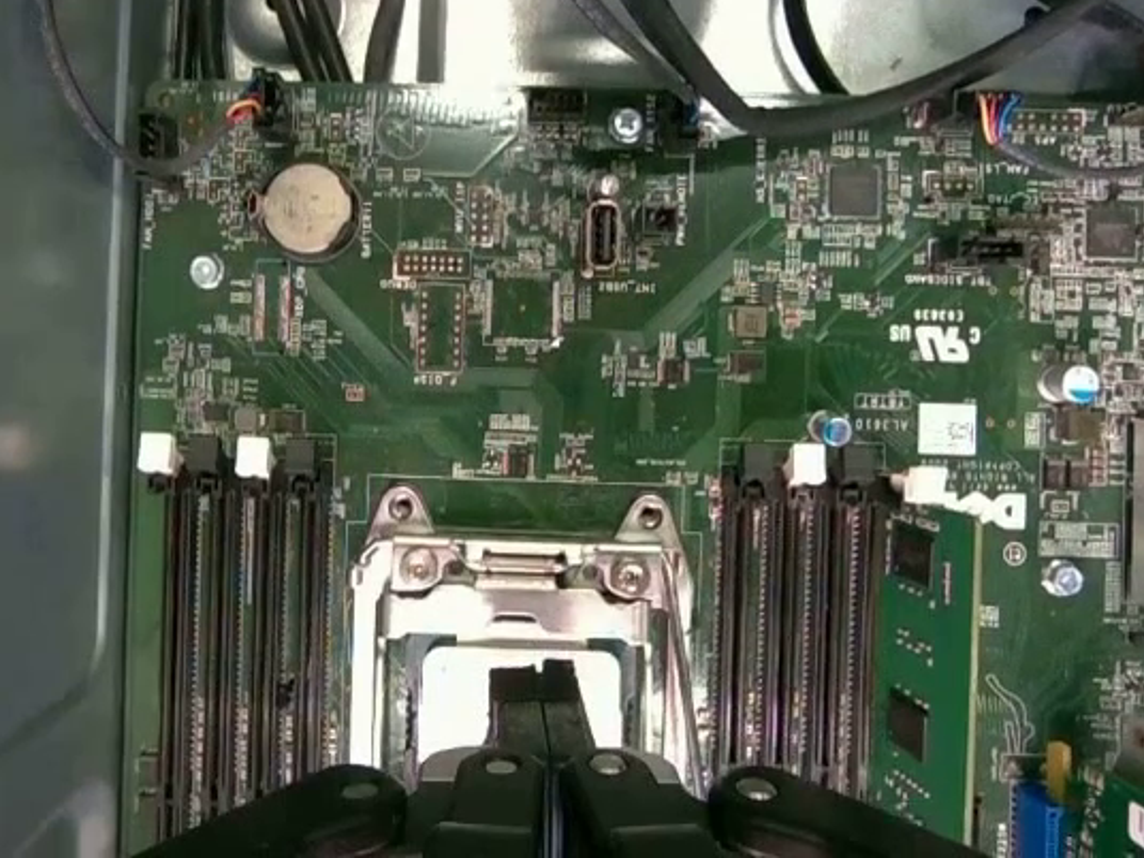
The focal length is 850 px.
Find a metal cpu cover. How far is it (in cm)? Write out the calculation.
Pixel: (451, 611)
Edges: (353, 631), (686, 642)
Size in the image = √((686 - 353)² + (642 - 631)²) = 333 px
Actual size ≈ 7.4 cm
Depth = focal length × actual size / size in the image = 850 × 7.4 / 333 = 18.9 cm
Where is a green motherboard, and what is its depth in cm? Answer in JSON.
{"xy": [871, 351], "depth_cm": 19.0}
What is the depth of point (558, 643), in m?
0.180
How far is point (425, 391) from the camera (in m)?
0.192
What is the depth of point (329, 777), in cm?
10.4
